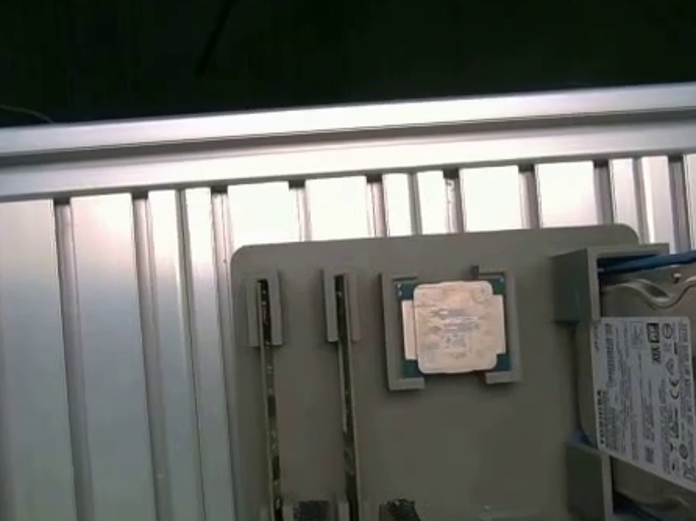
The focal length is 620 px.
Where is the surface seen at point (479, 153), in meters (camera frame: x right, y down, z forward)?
(0.068, -0.055, 0.329)

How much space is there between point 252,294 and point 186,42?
1.019m

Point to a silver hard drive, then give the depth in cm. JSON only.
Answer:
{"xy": [692, 400], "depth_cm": 21.7}

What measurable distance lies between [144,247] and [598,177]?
9.44 inches

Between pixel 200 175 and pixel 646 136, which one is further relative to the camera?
pixel 646 136

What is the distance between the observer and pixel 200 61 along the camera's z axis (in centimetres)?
116.6

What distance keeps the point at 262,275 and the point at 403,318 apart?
7.0cm

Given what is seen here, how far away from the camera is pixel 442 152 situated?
12.89 inches

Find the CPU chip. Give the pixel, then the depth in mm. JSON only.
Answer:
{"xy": [453, 325], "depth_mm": 295}

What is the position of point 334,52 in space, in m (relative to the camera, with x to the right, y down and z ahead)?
(-0.026, -0.388, 1.184)

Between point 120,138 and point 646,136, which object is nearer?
point 120,138

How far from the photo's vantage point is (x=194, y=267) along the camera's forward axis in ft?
1.021

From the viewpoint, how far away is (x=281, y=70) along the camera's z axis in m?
1.172

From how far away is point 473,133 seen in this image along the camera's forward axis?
0.330 meters

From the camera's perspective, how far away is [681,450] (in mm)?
223

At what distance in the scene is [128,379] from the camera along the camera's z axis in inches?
11.88

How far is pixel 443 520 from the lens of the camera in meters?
0.298

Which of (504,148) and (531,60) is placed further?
(531,60)

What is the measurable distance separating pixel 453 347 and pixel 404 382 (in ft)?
0.094
